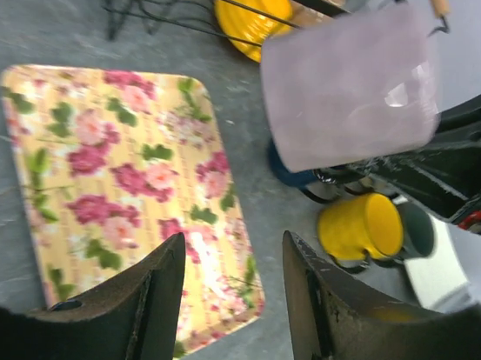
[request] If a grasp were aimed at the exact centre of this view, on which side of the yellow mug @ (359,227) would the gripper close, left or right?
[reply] Left.
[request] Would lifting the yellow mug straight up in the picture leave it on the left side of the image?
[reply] No.
